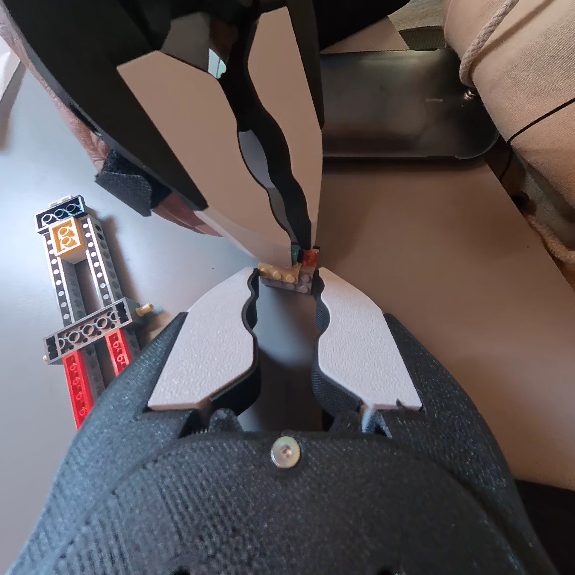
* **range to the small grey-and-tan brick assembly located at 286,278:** 0.137 metres
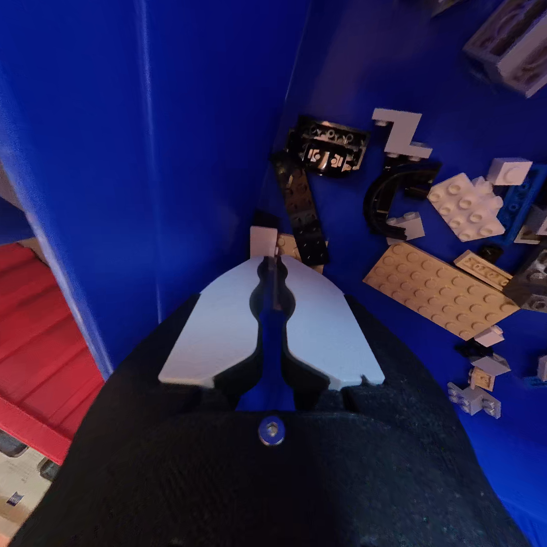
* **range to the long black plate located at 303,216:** 0.126 metres
